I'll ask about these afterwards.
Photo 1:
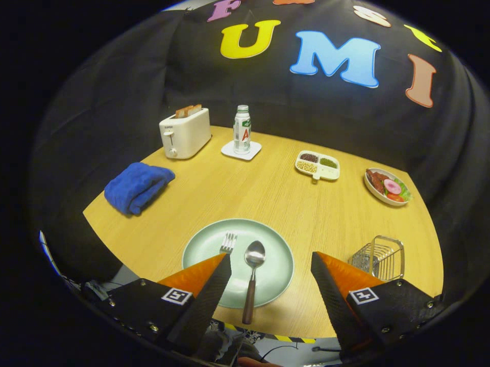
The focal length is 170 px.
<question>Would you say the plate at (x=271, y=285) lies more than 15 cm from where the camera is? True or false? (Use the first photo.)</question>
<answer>true</answer>
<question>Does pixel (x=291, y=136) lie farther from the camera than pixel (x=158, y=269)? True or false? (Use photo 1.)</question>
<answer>true</answer>
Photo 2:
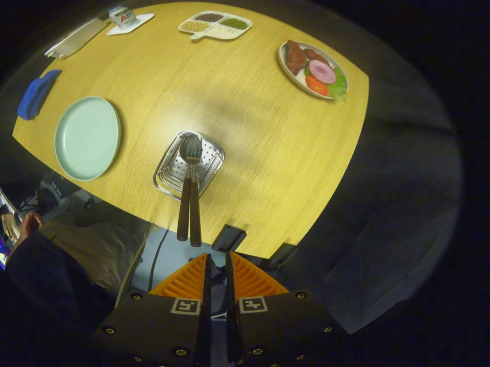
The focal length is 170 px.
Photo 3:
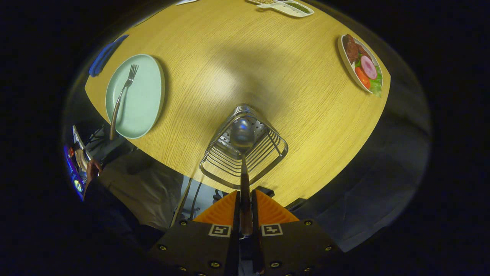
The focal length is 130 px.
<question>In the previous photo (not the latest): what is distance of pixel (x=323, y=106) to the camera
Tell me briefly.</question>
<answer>Maybe 32.6 cm.</answer>
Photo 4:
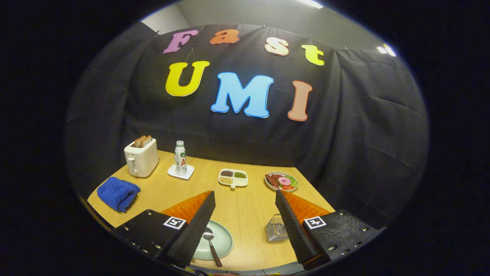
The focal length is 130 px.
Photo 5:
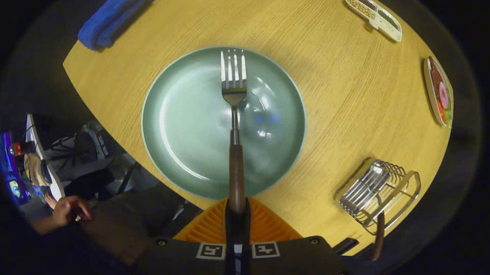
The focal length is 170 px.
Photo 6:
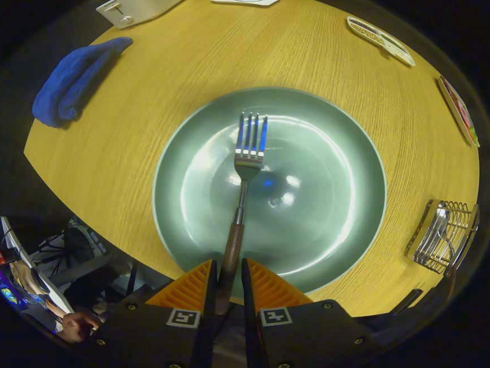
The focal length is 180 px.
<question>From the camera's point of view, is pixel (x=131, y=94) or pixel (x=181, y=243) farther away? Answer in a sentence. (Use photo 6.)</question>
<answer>Pixel (x=131, y=94) is deeper.</answer>
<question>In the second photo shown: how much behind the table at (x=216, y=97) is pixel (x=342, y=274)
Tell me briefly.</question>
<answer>Estimated 22.5 cm.</answer>
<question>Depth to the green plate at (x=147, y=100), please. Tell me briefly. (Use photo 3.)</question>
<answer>Close to 18.1 cm.</answer>
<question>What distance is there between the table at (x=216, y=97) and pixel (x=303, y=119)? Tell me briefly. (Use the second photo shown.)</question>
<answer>~19.0 cm</answer>
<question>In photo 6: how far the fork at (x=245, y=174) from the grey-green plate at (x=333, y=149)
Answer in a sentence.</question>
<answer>I'd say 8.9 cm.</answer>
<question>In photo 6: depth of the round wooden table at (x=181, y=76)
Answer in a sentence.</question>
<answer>It's roughly 17.2 cm from the lens.</answer>
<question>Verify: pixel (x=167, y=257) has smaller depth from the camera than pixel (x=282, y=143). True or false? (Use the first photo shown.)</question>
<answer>true</answer>
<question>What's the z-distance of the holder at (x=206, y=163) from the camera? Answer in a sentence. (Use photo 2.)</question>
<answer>The camera is 30.6 cm from the holder at (x=206, y=163).</answer>
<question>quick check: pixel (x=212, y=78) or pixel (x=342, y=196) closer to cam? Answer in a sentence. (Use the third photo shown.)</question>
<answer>It looks like pixel (x=212, y=78) is nearer.</answer>
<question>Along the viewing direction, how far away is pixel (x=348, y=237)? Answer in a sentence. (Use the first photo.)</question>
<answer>It's 29.9 cm away.</answer>
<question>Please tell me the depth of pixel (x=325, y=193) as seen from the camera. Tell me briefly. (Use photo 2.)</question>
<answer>Approximately 40.1 cm.</answer>
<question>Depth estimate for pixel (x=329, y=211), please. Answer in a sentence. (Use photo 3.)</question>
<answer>I'd say 47.1 cm.</answer>
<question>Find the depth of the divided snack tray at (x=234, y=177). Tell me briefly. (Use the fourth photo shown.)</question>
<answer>64.5 cm from the camera.</answer>
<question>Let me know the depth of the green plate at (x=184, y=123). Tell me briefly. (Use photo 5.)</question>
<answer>Maybe 20.7 cm.</answer>
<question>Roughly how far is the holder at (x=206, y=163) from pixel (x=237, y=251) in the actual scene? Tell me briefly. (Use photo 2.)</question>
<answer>Looks like 26.4 cm.</answer>
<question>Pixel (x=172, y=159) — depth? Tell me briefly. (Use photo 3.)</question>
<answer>Looks like 25.5 cm.</answer>
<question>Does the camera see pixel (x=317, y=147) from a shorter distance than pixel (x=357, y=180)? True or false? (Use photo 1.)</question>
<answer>false</answer>
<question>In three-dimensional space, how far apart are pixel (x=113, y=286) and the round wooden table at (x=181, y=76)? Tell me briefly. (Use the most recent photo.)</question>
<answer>Close to 132.3 cm.</answer>
